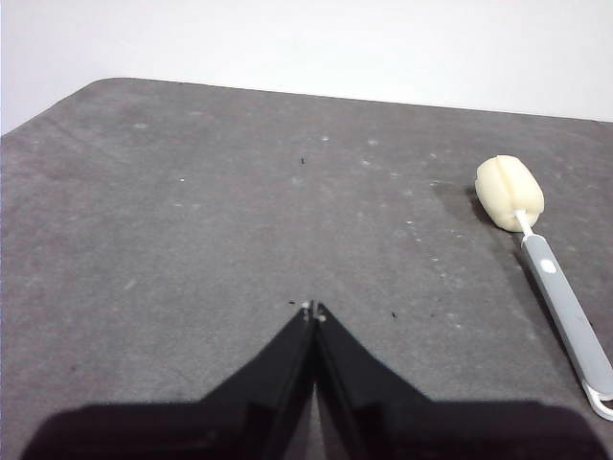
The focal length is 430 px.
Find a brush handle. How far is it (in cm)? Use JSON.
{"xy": [592, 366], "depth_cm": 26.7}
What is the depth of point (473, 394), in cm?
25.1
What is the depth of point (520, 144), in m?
0.63
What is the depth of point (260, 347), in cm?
26.9
